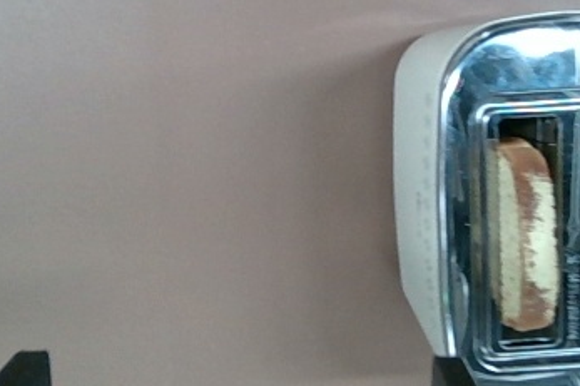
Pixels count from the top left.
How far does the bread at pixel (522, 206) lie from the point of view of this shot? 13.6 in, roughly.
